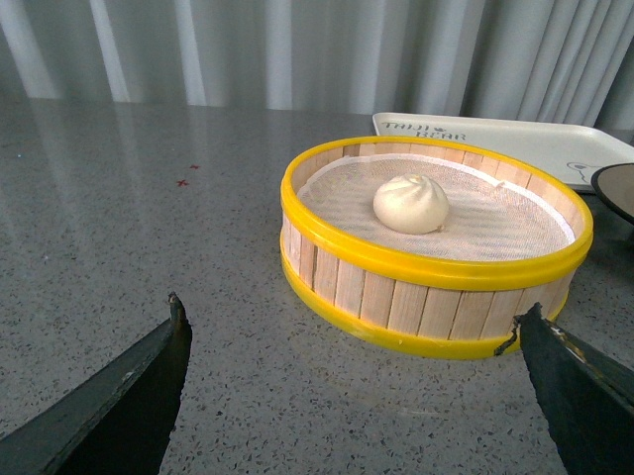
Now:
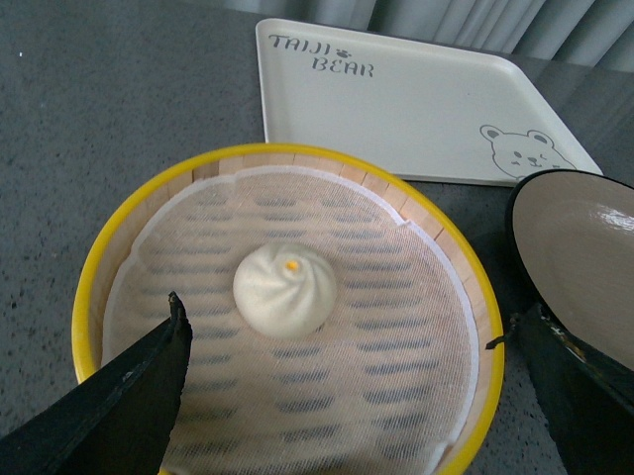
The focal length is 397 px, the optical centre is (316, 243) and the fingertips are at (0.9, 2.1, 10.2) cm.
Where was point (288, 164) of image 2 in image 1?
[406, 153]
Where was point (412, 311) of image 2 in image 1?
[514, 231]
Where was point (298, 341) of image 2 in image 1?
[422, 236]
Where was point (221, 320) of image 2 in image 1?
[365, 223]
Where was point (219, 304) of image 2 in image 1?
[363, 217]
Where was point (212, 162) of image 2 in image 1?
[355, 144]
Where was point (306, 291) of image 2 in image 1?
[427, 190]
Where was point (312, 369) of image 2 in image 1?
[434, 248]
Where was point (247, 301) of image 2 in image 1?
[384, 201]
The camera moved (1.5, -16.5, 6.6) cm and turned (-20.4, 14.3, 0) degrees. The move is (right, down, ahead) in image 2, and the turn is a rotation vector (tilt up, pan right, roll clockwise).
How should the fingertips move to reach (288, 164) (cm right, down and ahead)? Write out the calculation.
In image 1: (406, 153)
Lens distortion: small
With the camera's turn undone = (406, 153) rotated by (20.4, -14.3, 0) degrees = (311, -12)
Shift in y = -12 - 164 = -176 px
Pixels from centre = -12 - 243 = -255 px
Depth = (focal length * move down - pixels from centre * move ahead) / shift = (397 * (-16.5) - (-255) * 6.6) / (-176) = (-6550.5 - (-1683)) / (-176) = -4867.5 / (-176) = 27.7 cm
Right of the camera = (x - centre x) * depth / focal length = (288 - 316) * 27.7 / 397 = -2.0 cm
Down from the camera = (y - centre y) * depth / focal length = (164 - 243) * 27.7 / 397 = -5.5 cm
From the fingertips = (right, down, depth) - fingertips = (-2.0, -5.5, 27.7) - (0.9, 2.1, 10.2) = (-2.9, -7.6, 17.5) cm
Between the fingers? no
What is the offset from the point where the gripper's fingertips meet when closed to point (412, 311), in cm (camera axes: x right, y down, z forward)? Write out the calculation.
In image 1: (514, 231)
Lens distortion: small
With the camera's turn undone = (514, 231) rotated by (20.4, -14.3, 0) degrees = (411, 89)
Shift in y = 89 - 311 = -222 px
Pixels from centre = 89 - 243 = -154 px
Depth = (focal length * move down - pixels from centre * move ahead) / shift = (397 * (-16.5) - (-154) * 6.6) / (-222) = (-6550.5 - (-1016.4)) / (-222) = -5534.1 / (-222) = 24.9 cm
Right of the camera = (x - centre x) * depth / focal length = (412 - 316) * 24.9 / 397 = 6.0 cm
Down from the camera = (y - centre y) * depth / focal length = (311 - 243) * 24.9 / 397 = 4.3 cm
From the fingertips = (right, down, depth) - fingertips = (6.0, 4.3, 24.9) - (0.9, 2.1, 10.2) = (5.1, 2.2, 14.7) cm
Between the fingers? no
